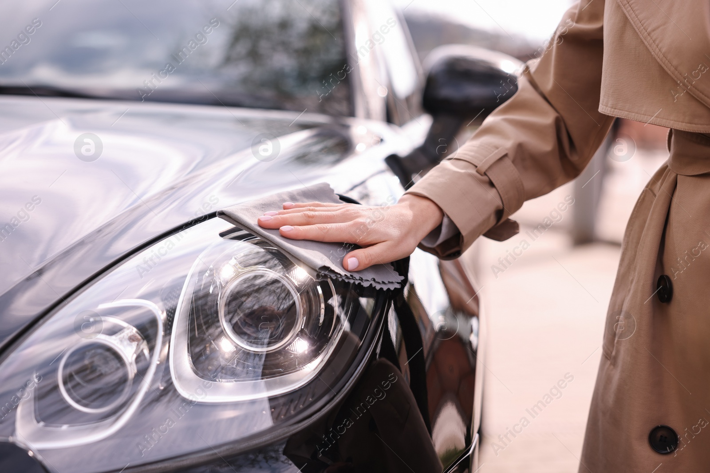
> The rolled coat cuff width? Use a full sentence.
For the rolled coat cuff, the width is 12.5cm.
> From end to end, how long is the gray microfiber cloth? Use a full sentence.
The longest side of the gray microfiber cloth is approximately 15.8cm.
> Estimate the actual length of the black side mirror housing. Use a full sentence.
The span of the black side mirror housing along its longest direction is 23.8cm.
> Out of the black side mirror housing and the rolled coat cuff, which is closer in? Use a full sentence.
In the comparison between the black side mirror housing and the rolled coat cuff, the closer to the camera is the rolled coat cuff.
